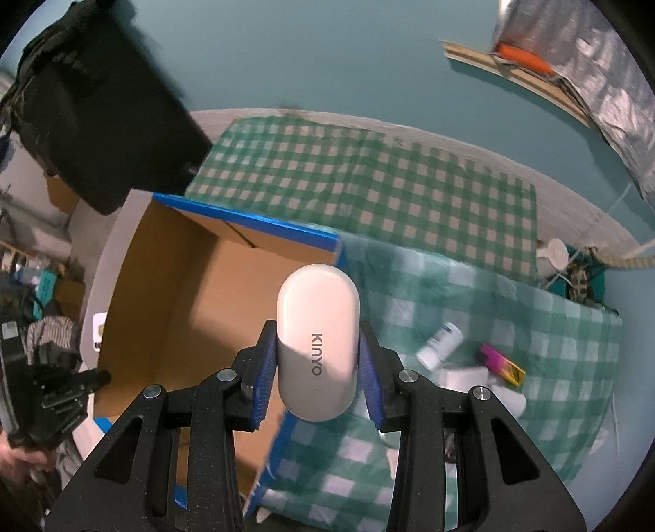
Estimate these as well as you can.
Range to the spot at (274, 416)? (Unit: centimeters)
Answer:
25.6
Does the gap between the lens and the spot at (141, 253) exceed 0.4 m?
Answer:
no
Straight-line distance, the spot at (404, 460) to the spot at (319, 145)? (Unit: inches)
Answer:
33.0
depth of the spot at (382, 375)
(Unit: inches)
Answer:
3.1
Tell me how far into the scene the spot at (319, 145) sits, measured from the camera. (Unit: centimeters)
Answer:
76.3
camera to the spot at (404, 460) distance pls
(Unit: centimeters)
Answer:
4.5
